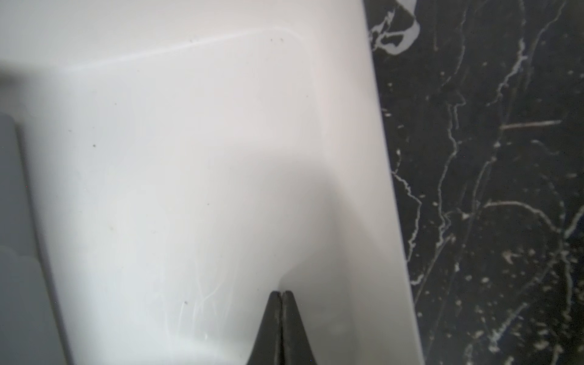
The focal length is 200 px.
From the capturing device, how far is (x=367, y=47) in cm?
10.1

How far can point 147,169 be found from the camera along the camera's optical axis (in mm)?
94

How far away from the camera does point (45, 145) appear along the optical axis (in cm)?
9.5

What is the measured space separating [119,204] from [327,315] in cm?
10.8

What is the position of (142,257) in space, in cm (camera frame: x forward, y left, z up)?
(9.4, 6.6, -3.2)

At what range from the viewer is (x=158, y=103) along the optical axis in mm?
95

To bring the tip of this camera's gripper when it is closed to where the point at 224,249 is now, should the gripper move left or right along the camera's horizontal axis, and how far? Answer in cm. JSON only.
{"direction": "left", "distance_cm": 2.9}

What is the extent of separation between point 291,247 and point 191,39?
0.101 m

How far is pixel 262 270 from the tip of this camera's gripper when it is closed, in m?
0.017

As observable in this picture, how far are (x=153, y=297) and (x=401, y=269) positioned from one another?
0.384 ft

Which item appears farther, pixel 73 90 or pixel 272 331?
pixel 73 90

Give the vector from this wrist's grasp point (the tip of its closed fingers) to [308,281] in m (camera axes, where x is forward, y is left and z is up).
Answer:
(0.001, -0.010, 0.008)

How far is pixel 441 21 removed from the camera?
0.333 ft

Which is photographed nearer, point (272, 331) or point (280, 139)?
point (272, 331)

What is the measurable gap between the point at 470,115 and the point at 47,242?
0.688 ft

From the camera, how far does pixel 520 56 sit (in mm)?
100

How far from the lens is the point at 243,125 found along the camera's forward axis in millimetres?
94

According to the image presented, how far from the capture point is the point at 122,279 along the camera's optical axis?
0.094 metres

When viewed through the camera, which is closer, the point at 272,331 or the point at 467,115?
the point at 272,331

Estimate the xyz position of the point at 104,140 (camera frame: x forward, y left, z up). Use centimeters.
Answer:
(9.5, 8.4, 1.9)

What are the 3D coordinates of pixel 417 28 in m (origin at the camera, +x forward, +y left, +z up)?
(0.102, -0.066, 0.072)

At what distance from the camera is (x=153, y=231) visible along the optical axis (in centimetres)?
9.4

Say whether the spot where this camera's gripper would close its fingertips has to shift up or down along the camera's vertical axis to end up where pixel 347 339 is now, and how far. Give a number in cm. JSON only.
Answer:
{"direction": "down", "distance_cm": 1.9}

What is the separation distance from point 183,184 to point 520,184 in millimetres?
161

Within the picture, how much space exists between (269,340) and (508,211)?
0.403 ft
